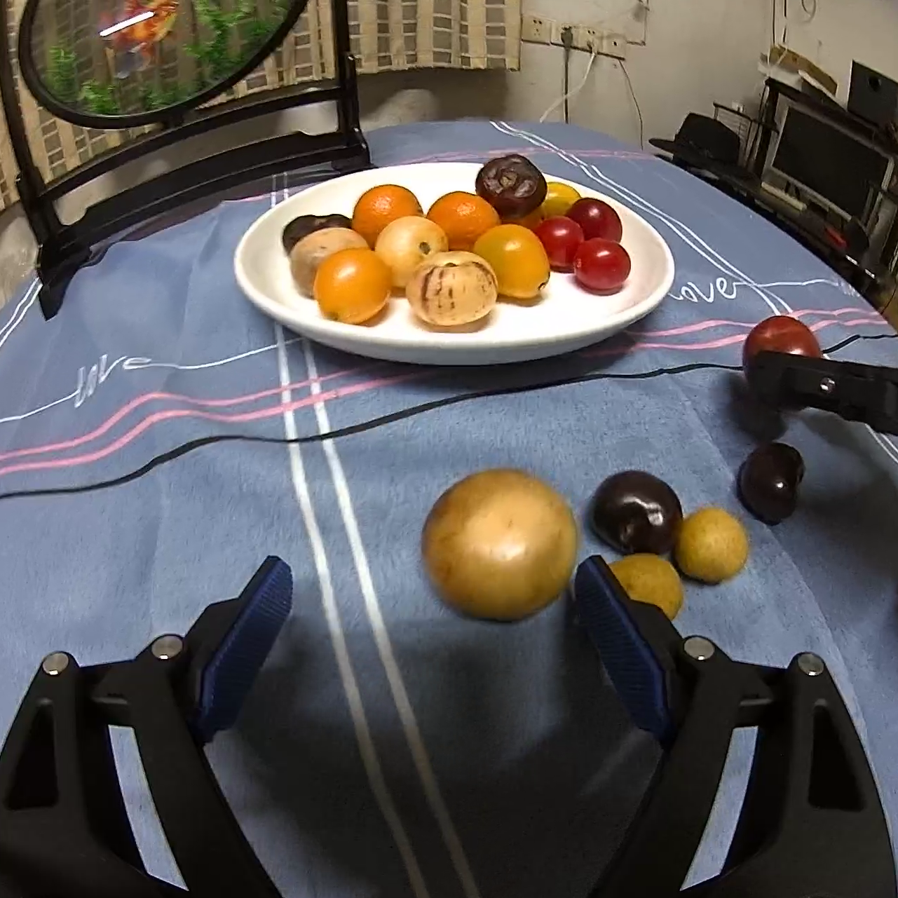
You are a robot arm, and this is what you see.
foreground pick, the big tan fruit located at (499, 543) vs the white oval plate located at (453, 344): big tan fruit
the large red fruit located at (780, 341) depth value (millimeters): 131
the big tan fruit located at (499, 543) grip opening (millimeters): 44
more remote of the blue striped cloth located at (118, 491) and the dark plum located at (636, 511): blue striped cloth
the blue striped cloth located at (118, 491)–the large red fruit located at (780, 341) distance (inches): 11.3
